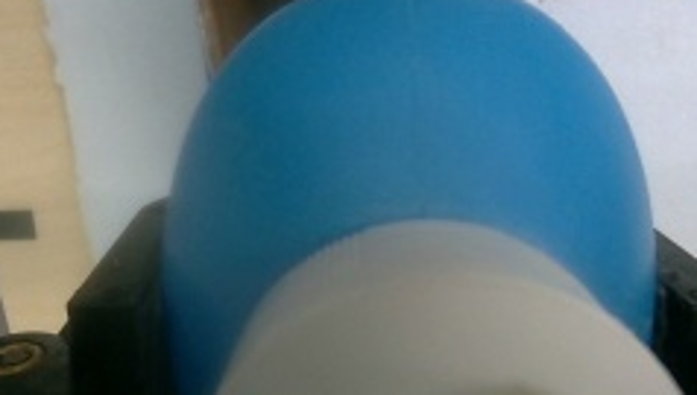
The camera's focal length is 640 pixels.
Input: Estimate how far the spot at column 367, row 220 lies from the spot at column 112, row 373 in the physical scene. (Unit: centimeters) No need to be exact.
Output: 4
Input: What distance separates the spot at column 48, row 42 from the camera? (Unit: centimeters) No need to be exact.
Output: 41
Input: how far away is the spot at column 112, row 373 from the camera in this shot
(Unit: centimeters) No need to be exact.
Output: 7
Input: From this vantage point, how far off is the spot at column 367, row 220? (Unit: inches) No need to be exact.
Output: 3
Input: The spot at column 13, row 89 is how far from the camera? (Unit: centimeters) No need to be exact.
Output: 42
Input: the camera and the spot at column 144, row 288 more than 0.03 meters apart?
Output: yes
